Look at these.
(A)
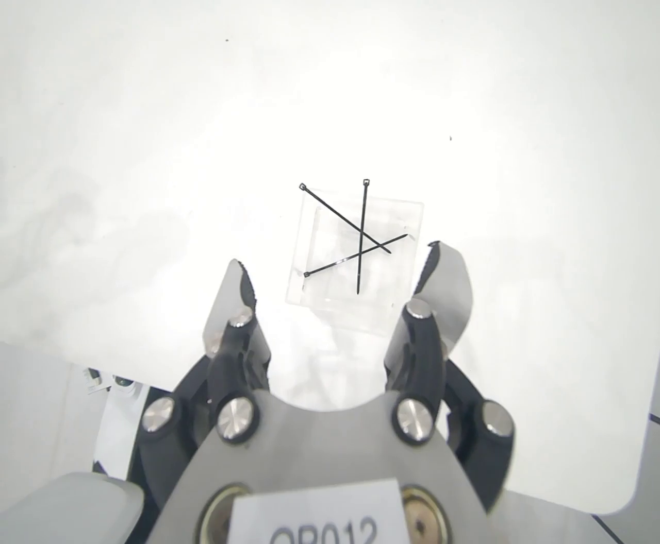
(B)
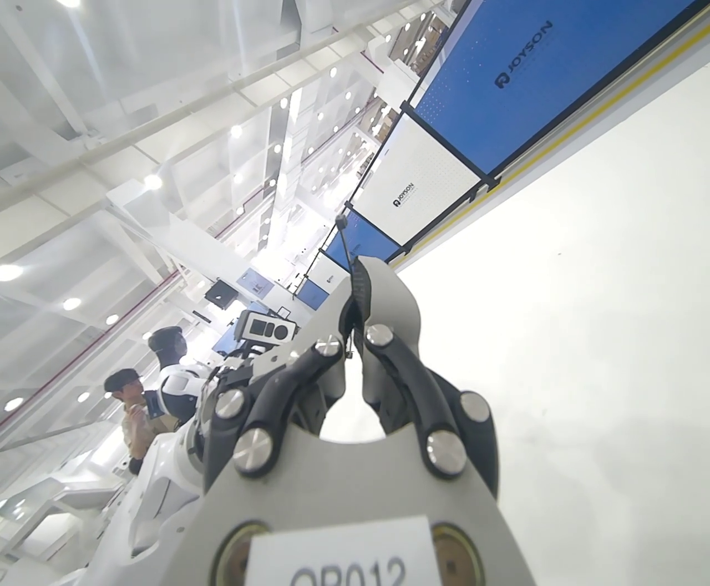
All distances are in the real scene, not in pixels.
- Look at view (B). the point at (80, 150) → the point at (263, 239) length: 336.5 cm
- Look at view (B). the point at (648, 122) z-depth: 29.0 cm
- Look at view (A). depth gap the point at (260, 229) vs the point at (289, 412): 16.8 cm
